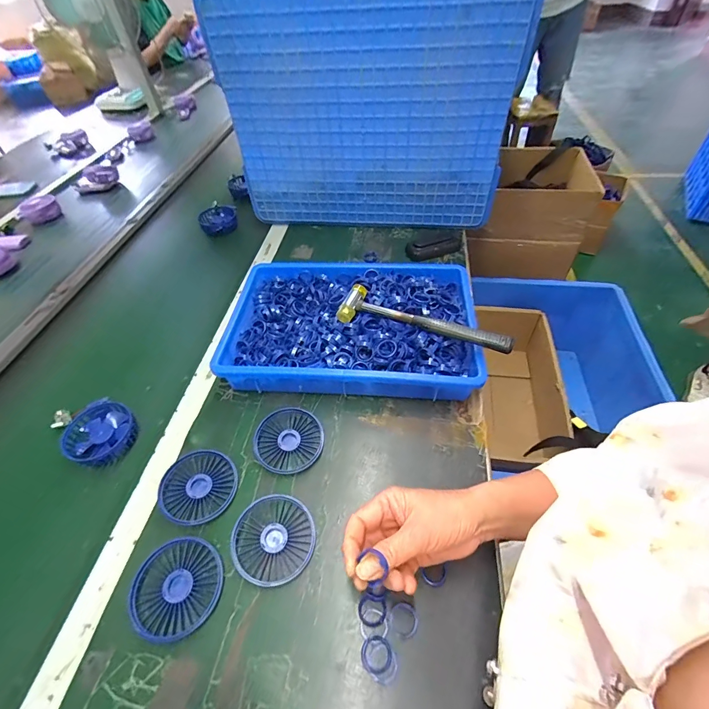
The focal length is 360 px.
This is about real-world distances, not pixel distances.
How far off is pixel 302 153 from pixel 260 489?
60.6 cm

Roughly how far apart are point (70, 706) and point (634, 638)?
0.452m

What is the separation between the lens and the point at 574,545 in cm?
25.1

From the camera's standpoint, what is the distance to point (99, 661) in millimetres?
339

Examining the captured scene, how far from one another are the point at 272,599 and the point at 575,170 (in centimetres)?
125.2

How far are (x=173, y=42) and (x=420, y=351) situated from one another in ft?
8.287

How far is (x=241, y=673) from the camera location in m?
0.331

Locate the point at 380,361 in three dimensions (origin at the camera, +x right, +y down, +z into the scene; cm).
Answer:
(3.4, 1.0, 47.8)

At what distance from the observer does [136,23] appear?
52.39 inches

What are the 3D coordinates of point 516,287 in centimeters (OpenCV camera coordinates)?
(40.3, -16.6, 89.7)

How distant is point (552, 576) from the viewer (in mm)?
254

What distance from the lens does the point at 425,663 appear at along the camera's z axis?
33.0 centimetres

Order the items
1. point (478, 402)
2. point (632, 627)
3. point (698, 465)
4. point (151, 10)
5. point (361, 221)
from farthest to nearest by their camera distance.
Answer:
1. point (151, 10)
2. point (361, 221)
3. point (478, 402)
4. point (698, 465)
5. point (632, 627)

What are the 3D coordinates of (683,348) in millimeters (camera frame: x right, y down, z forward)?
(1283, -24, 1403)

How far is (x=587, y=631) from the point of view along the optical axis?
0.231m

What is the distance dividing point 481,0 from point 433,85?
0.112 m

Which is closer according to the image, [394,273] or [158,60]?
[394,273]

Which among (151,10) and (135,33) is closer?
(135,33)

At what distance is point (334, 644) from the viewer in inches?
13.47

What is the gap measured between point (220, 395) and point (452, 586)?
0.381 metres

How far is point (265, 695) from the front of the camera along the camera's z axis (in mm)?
320

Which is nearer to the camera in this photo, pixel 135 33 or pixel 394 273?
pixel 394 273

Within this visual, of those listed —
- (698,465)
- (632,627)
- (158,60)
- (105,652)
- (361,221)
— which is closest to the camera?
(632,627)
